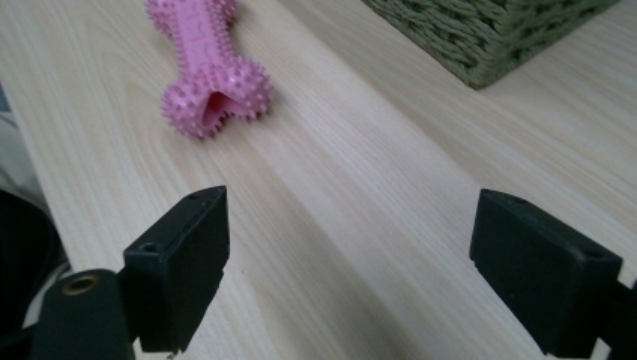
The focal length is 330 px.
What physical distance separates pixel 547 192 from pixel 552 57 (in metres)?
0.087

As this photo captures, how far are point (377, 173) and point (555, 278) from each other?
0.101m

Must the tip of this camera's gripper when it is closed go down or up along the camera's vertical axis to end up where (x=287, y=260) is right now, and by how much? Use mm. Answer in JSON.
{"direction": "down", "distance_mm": 30}

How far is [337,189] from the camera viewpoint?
0.533 ft

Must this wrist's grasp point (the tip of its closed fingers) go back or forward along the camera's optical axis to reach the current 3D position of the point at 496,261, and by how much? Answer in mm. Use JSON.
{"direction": "back", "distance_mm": 27}

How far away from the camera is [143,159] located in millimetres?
182

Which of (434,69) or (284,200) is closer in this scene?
(284,200)

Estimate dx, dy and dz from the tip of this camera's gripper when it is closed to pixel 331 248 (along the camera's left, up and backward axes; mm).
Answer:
(3, -25, -37)

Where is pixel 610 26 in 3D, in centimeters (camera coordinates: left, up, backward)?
(-17.1, 9.0, -19.0)

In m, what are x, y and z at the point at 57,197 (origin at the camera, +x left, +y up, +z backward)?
(0.142, -0.010, -0.177)

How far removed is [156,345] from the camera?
0.066 meters

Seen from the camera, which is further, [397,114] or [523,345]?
[397,114]

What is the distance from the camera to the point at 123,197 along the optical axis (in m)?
0.173

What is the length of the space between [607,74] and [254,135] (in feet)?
0.639

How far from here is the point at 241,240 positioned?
6.13 inches

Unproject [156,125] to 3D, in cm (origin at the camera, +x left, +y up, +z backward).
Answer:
(9.5, 3.2, -19.1)

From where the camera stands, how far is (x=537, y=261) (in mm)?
72

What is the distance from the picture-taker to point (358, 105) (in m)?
0.183

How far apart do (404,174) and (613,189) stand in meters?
0.094

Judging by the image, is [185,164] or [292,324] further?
[185,164]

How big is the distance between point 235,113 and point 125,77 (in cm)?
9.1

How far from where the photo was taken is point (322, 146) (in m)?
0.174

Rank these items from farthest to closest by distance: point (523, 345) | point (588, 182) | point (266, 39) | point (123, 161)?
point (266, 39)
point (123, 161)
point (588, 182)
point (523, 345)

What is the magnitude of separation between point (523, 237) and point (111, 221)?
0.589ft

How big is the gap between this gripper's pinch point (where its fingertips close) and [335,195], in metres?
0.049

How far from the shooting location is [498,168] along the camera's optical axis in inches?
6.25

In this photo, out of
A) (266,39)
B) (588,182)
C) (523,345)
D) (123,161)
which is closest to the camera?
(523,345)
